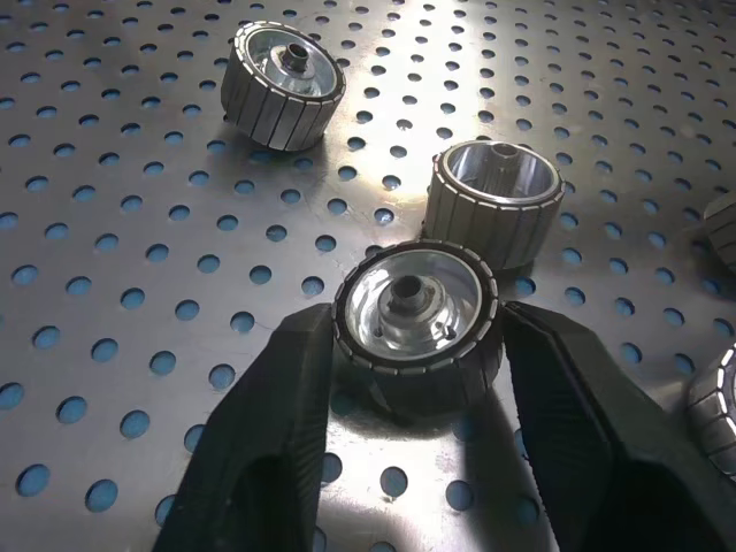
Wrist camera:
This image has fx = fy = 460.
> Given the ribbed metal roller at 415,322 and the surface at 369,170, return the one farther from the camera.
the surface at 369,170
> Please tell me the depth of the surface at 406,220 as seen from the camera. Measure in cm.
14.0cm
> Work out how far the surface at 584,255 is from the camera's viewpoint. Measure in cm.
13.9cm
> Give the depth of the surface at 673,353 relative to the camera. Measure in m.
0.123m
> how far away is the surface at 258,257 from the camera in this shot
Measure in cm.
12.7cm
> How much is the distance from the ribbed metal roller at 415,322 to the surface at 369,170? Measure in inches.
2.8in
